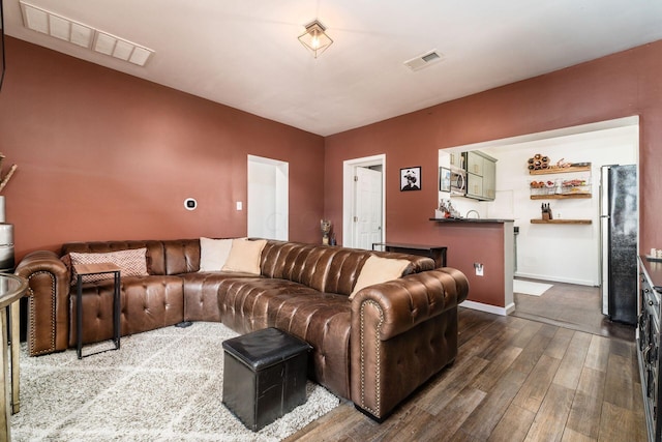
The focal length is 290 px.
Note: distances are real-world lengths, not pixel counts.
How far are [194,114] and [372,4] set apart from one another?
108 inches

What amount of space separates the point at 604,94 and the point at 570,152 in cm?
271

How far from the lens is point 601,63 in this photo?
9.25 ft

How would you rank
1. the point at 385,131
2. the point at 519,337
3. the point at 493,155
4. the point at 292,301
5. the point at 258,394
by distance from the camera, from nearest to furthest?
the point at 258,394 < the point at 292,301 < the point at 519,337 < the point at 385,131 < the point at 493,155

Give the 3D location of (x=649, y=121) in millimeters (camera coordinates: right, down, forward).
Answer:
(2865, -894, 2582)

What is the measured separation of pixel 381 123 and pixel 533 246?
3.74 meters

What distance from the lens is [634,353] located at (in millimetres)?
2400

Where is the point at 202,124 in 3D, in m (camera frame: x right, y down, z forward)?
(-1.77, -1.32, 3.93)

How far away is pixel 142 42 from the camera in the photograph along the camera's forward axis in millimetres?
2695

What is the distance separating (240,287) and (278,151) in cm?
274

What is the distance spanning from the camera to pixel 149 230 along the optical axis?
11.5 feet

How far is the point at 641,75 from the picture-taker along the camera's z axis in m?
2.62

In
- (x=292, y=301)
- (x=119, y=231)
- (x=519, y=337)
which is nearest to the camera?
(x=292, y=301)

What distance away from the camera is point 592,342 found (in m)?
2.63

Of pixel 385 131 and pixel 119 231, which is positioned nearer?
pixel 119 231

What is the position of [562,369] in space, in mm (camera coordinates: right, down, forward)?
(1753, 1122, 2174)

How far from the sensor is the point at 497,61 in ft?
9.50

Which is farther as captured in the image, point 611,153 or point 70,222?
point 611,153

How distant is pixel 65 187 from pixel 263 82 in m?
2.37

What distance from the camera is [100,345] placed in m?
2.48

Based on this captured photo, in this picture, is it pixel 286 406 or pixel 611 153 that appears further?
pixel 611 153

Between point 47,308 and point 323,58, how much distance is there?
323cm

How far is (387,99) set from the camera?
3883 mm
